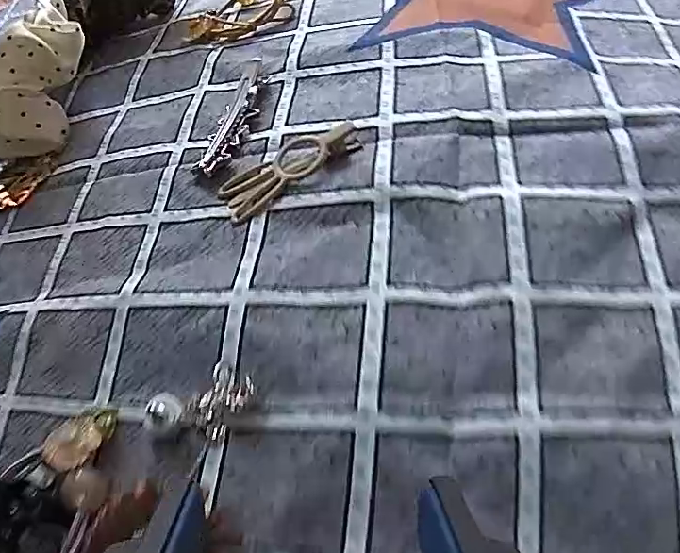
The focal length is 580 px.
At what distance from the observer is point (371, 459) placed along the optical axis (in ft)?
0.471

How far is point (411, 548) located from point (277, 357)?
67 mm

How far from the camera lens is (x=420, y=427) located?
146mm

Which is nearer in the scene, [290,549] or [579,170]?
[290,549]

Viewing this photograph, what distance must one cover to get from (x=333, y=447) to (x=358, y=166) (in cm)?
10.1

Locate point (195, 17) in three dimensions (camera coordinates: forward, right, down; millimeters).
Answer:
(298, -78, -148)

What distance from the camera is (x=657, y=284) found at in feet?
0.507

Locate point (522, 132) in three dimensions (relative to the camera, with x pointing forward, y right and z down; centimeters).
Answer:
(19.9, 6.6, -5.3)

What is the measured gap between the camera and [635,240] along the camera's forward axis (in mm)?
165

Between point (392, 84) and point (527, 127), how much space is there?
0.060m

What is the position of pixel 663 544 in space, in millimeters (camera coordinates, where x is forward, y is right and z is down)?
(115, 81, 62)

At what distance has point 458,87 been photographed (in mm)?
220

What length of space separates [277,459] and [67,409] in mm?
77

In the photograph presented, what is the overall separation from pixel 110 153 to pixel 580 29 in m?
0.220

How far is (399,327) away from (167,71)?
0.194 metres

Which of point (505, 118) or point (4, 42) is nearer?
point (505, 118)

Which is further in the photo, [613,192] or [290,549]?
[613,192]

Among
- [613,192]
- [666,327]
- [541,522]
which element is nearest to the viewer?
[541,522]

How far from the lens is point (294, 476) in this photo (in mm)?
145

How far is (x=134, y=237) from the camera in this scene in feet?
0.695

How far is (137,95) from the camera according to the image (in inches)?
10.64

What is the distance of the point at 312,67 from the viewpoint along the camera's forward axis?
0.811 feet

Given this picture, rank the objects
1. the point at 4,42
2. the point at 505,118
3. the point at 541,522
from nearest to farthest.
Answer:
the point at 541,522 < the point at 505,118 < the point at 4,42
